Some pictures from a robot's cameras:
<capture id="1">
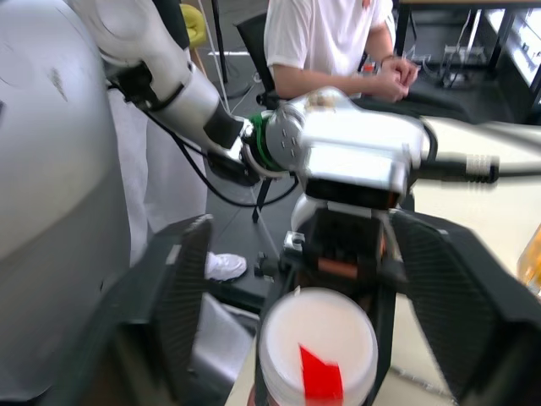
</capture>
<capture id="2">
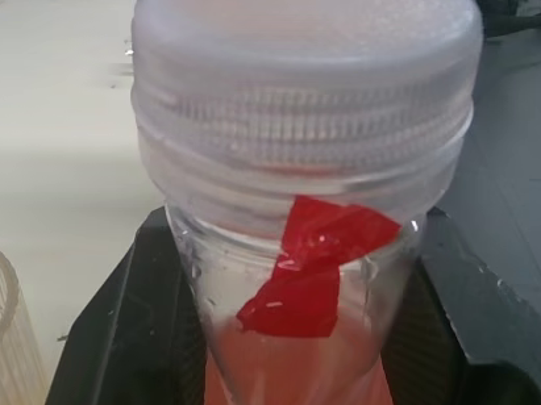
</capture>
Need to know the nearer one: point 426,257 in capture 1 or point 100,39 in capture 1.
point 426,257 in capture 1
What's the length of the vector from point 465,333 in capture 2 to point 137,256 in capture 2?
4.0 cm
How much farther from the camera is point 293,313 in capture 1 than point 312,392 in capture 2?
4.0 cm
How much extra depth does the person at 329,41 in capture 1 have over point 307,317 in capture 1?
82.0 cm
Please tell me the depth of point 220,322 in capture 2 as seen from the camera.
6.8 cm
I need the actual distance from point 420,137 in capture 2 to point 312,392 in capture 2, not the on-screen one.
3.8 cm
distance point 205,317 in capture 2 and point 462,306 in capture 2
3.1 cm
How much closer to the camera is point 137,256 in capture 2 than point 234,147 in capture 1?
28.4 cm
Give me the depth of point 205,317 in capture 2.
6.9 cm
